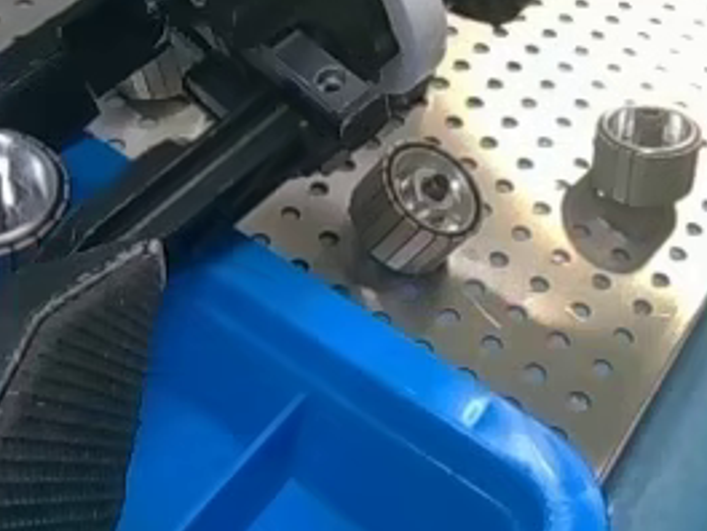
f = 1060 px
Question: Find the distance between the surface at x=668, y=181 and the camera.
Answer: 0.331 meters

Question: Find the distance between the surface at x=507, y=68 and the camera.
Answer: 0.388 meters

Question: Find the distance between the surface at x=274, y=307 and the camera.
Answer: 0.228 meters

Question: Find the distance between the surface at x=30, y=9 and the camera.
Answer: 0.370 meters

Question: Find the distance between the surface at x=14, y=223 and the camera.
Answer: 0.211 meters

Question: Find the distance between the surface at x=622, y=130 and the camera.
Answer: 0.341 meters

